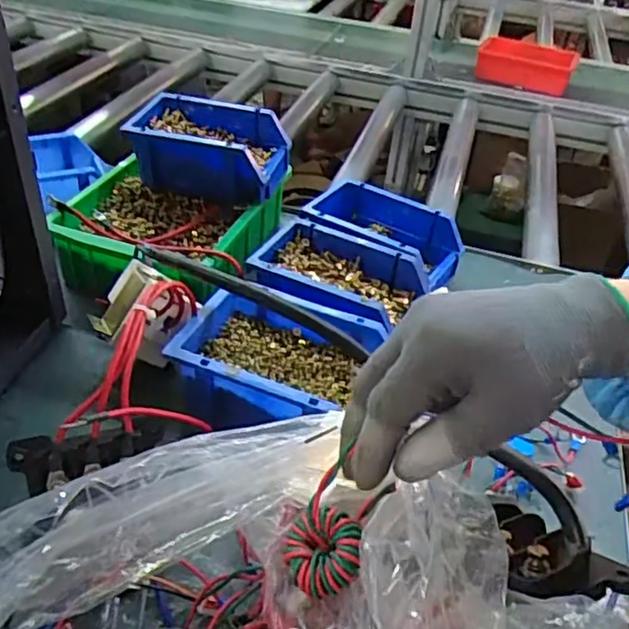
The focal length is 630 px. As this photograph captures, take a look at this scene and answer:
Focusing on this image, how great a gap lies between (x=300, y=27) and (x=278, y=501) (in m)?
1.273

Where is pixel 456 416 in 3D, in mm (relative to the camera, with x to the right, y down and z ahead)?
(64, 46, 285)

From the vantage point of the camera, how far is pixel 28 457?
1.333ft

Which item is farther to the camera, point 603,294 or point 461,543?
point 461,543

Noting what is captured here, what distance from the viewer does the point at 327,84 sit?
1217 mm

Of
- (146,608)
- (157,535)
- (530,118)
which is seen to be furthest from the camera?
(530,118)

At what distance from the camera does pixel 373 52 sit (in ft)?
4.348

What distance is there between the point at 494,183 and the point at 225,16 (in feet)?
3.775

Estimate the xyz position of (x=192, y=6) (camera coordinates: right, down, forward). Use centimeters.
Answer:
(-27.4, -69.3, 140.8)

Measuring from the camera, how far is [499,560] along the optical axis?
31.7 cm

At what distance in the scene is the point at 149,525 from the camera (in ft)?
1.159

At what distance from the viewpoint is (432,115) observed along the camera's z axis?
129.8 centimetres

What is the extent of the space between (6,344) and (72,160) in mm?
291

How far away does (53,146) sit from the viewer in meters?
0.737

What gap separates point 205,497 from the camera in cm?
35.6

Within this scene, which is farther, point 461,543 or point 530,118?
point 530,118

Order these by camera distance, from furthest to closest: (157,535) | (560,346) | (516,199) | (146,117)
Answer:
(516,199)
(146,117)
(157,535)
(560,346)

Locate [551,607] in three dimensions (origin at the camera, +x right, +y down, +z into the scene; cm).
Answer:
(10.5, 13.0, 27.8)

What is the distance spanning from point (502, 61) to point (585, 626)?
1219 millimetres

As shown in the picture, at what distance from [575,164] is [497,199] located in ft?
0.924

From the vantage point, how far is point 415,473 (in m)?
0.295

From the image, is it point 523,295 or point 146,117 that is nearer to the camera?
point 523,295

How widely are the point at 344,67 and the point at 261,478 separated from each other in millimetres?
1104
